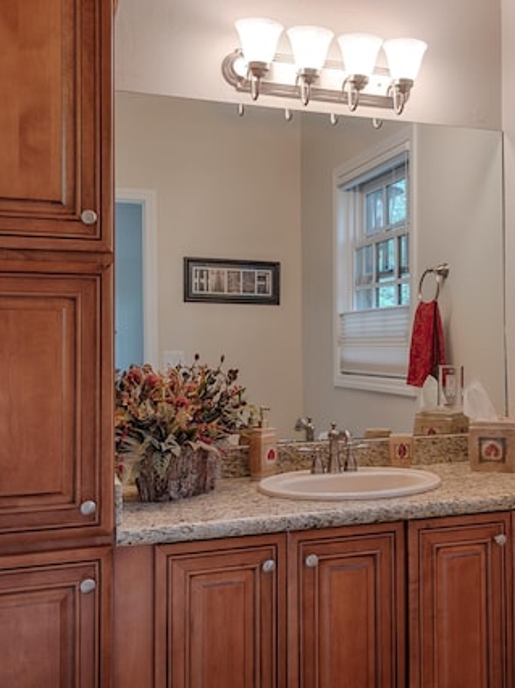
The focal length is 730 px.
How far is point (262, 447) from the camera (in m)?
2.271
